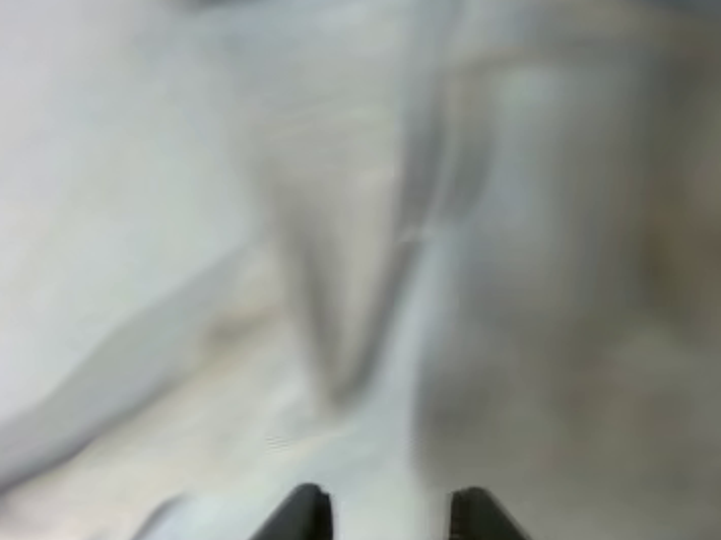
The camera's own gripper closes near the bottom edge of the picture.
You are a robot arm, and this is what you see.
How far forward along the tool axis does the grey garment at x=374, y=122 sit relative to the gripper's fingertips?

Approx. 5.1 cm.

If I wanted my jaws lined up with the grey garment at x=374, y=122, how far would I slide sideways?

0.3 cm left.

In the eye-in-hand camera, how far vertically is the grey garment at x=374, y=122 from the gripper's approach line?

4.7 cm up.

